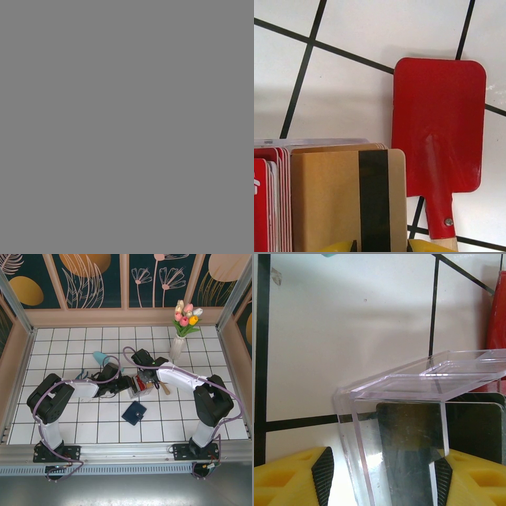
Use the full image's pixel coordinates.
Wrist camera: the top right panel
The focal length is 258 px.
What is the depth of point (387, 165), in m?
0.091
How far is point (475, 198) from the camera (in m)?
0.190
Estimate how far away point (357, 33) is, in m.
0.168
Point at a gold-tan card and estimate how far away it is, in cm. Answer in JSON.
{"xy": [330, 195], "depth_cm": 9.3}
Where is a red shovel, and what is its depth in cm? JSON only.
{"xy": [437, 124], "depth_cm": 17.0}
